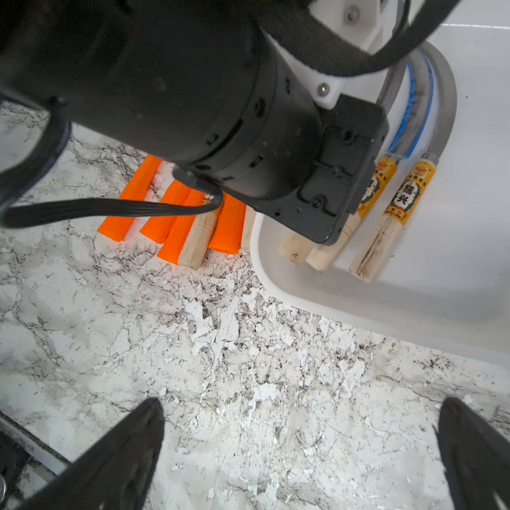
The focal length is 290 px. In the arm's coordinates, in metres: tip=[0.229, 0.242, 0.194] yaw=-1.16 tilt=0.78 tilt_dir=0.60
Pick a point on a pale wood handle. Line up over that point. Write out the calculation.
Pale wood handle: at (321, 259)
Going straight down, the gripper lands at: (330, 372)
Offset right in the image ≈ -0.004 m
Offset up in the image ≈ 0.098 m
Image right, in the arm's axes = (cos(yaw), sin(yaw)) = (cos(-1.16), sin(-1.16)) = (0.399, -0.917)
Image up, in the arm's axes = (-sin(yaw), cos(yaw)) = (0.917, 0.399)
Move = offset right × image right + offset up × image up = -0.004 × (0.399, -0.917) + 0.098 × (0.917, 0.399) = (0.088, 0.043) m
New position = tip + move = (0.229, 0.242) + (0.088, 0.043) = (0.317, 0.285) m
Distance to move = √(0.088² + 0.043²) = 0.098 m
Already lined up (within 0.02 m)? 0.098 ≥ 0.02, so no
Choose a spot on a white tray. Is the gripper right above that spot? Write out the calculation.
White tray: at (485, 287)
Going straight down, the gripper lands at: (330, 372)
Offset right in the image ≈ 0.144 m
Offset up in the image ≈ 0.070 m
Image right, in the arm's axes = (cos(yaw), sin(yaw)) = (cos(-1.16), sin(-1.16)) = (0.399, -0.917)
Image up, in the arm's axes = (-sin(yaw), cos(yaw)) = (0.917, 0.399)
Move = offset right × image right + offset up × image up = 0.144 × (0.399, -0.917) + 0.070 × (0.917, 0.399) = (0.122, -0.104) m
New position = tip + move = (0.229, 0.242) + (0.122, -0.104) = (0.351, 0.138) m
Distance to move = √(0.122² + (-0.104)²) = 0.160 m
Lined up (within 0.02 m)? 0.160 ≥ 0.02, so no
